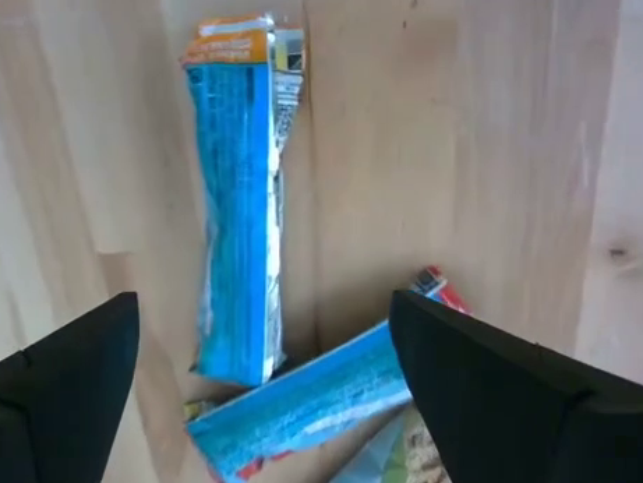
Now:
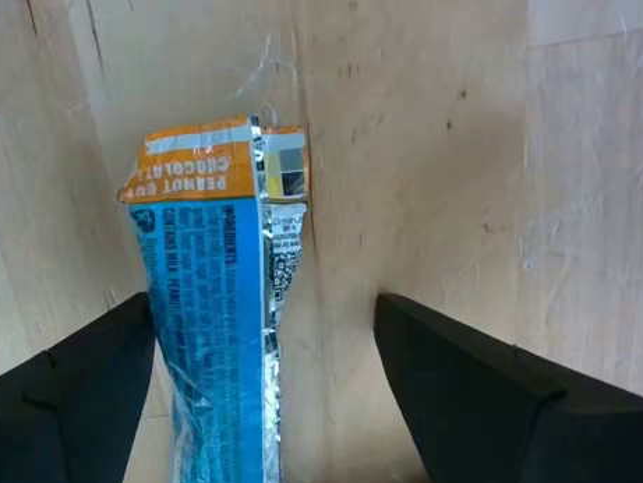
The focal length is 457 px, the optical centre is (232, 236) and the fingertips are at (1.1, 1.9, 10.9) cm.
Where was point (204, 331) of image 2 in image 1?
[231, 149]
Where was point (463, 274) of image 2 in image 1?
[415, 137]
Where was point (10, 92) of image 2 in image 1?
out of view
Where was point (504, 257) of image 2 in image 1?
[444, 124]
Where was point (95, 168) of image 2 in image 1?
[164, 55]
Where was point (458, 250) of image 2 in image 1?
[411, 119]
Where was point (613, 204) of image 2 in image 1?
[521, 85]
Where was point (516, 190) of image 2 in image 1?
[452, 73]
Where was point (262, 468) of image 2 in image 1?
[266, 250]
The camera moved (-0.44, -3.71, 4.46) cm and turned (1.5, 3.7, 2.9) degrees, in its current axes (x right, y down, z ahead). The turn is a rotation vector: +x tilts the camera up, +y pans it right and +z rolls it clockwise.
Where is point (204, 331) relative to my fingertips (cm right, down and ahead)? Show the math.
Match in image 1: (231, 149)
Lens distortion: small
Corrected for the turn = (231, 149) rotated by (-1.5, -3.7, -2.9) degrees = (197, 162)
Disparity in y = 162 - 331 = -169 px
Pixels from centre = 162 - 236 = -74 px
Depth = (focal length · move down - pixels from centre · move ahead) / disparity = (457 · (-3.71) - (-74) · 4.46) / (-169) = (-1695.47 - (-330.04)) / (-169) = -1365.43 / (-169) = 8.1 cm
Right of the camera = (x - centre x) · depth / focal length = (204 - 232) · 8.1 / 457 = -0.5 cm
Down from the camera = (y - centre y) · depth / focal length = (331 - 236) · 8.1 / 457 = 1.7 cm
Offset = (right, down, depth) - fingertips = (-0.5, 1.7, 8.1) - (1.1, 1.9, 10.9) = (-1.6, -0.2, -2.8) cm
Would closing now pinch that exact spot? maybe
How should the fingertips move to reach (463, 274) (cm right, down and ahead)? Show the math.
Match in image 1: (415, 137)
Lens distortion: small
Corrected for the turn = (415, 137) rotated by (-1.5, -3.7, -2.9) degrees = (376, 143)
Disparity in y = 143 - 274 = -131 px
Pixels from centre = 143 - 236 = -93 px
Depth = (focal length · move down - pixels from centre · move ahead) / disparity = (457 · (-3.71) - (-93) · 4.46) / (-131) = (-1695.47 - (-414.78)) / (-131) = -1280.69 / (-131) = 9.8 cm
Right of the camera = (x - centre x) · depth / focal length = (463 - 232) · 9.8 / 457 = 5.0 cm
Down from the camera = (y - centre y) · depth / focal length = (274 - 236) · 9.8 / 457 = 0.8 cm
Offset = (right, down, depth) - fingertips = (5.0, 0.8, 9.8) - (1.1, 1.9, 10.9) = (3.9, -1.1, -1.1) cm
Would closing now pinch that exact spot? maybe
